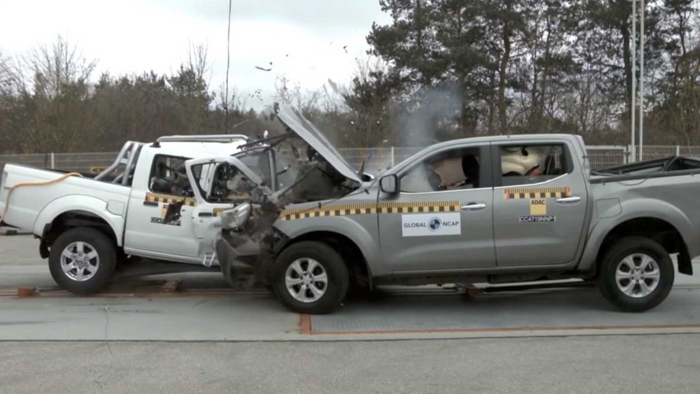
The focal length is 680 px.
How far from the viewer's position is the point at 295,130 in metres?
7.47

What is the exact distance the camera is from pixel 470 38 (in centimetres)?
2711

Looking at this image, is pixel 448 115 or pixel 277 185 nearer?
pixel 277 185

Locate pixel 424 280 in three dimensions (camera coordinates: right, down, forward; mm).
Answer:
(801, 897, 7312)

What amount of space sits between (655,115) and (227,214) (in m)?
33.4

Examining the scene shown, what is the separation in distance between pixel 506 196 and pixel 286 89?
36.0ft

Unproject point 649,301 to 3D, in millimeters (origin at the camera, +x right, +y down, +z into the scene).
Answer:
(3173, 1108, 7182)

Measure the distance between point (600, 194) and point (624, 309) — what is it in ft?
4.14

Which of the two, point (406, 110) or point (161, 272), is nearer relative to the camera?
point (161, 272)

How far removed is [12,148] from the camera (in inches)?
1207

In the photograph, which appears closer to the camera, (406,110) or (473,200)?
(473,200)

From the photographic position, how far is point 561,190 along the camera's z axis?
7.16 metres

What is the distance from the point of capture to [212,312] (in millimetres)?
7648

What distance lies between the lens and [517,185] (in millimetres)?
7225

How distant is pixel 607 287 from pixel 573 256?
1.60ft

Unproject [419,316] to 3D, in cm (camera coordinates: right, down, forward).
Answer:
(75, 129, 738)

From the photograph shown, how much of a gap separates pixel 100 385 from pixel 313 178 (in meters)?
3.35

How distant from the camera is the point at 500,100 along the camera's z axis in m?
29.5

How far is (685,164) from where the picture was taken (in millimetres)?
8152

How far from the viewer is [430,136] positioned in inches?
780

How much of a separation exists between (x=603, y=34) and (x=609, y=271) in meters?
30.9

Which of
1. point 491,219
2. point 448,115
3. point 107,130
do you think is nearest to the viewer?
point 491,219

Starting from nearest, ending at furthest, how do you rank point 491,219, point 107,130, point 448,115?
point 491,219, point 448,115, point 107,130
